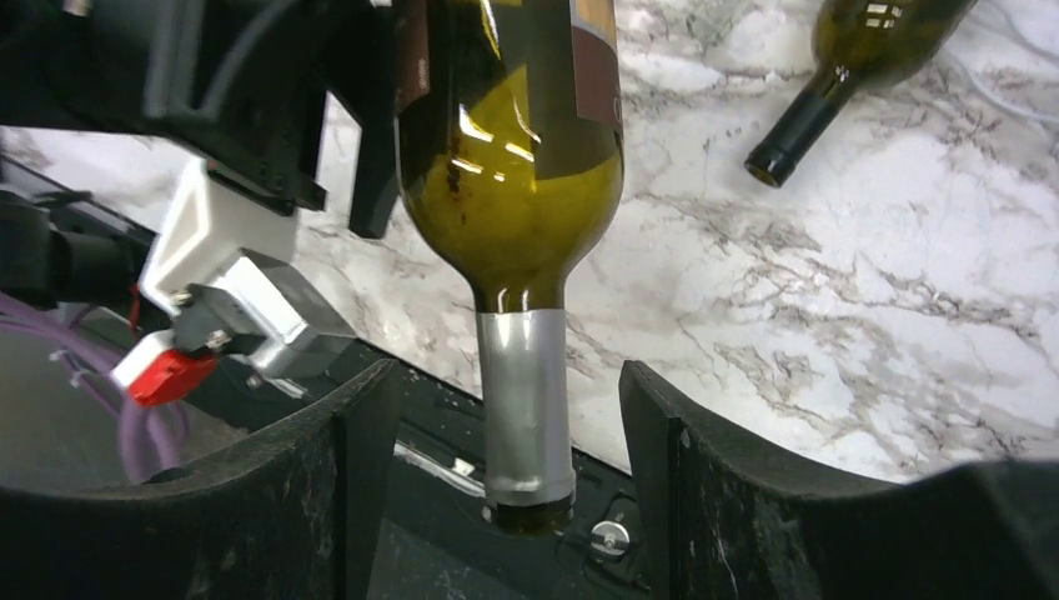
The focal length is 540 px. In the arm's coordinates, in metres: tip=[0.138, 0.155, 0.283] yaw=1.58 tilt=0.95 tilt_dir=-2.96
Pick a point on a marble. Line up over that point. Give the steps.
Marble: pixel (836, 300)
Spot straight below the gripper: (523, 369)
Error right in the picture ≈ 0.160 m
Error up in the picture ≈ 0.032 m
Picture right, in the arm's axes = (cos(yaw), sin(yaw)) = (cos(1.58), sin(1.58)) = (-0.009, 1.000)
Picture up, in the arm's axes = (-sin(yaw), cos(yaw)) = (-1.000, -0.009)
Move = error right × picture right + error up × picture up = 0.160 × (-0.009, 1.000) + 0.032 × (-1.000, -0.009) = (-0.033, 0.160) m
Target = tip + move = (0.138, 0.155) + (-0.033, 0.160) = (0.105, 0.315) m
Length of the move = √((-0.033)² + 0.160²) = 0.163 m
Already lined up (within 0.02 m)? 0.163 ≥ 0.02, so no
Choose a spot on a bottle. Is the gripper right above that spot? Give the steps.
Bottle: pixel (877, 36)
Spot straight below the gripper: (523, 369)
Error right in the picture ≈ 0.168 m
Error up in the picture ≈ 0.182 m
Picture right, in the arm's axes = (cos(yaw), sin(yaw)) = (cos(1.58), sin(1.58)) = (-0.009, 1.000)
Picture up, in the arm's axes = (-sin(yaw), cos(yaw)) = (-1.000, -0.009)
Move = error right × picture right + error up × picture up = 0.168 × (-0.009, 1.000) + 0.182 × (-1.000, -0.009) = (-0.184, 0.166) m
Target = tip + move = (0.138, 0.155) + (-0.184, 0.166) = (-0.046, 0.321) m
Length of the move = √((-0.184)² + 0.166²) = 0.248 m
Lined up (within 0.02 m)? 0.248 ≥ 0.02, so no
